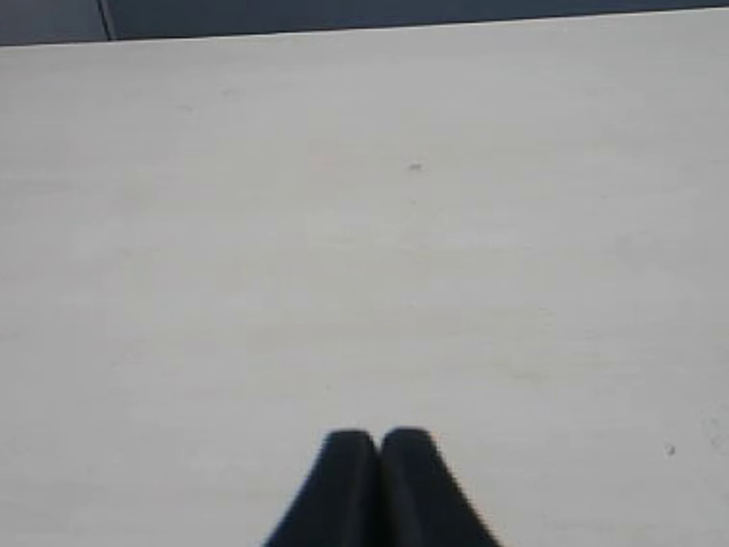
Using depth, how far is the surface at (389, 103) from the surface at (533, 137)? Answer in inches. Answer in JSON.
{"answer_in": 4.0}
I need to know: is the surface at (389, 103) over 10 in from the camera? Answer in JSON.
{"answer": true}
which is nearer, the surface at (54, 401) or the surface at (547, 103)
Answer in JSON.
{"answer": "surface at (54, 401)"}
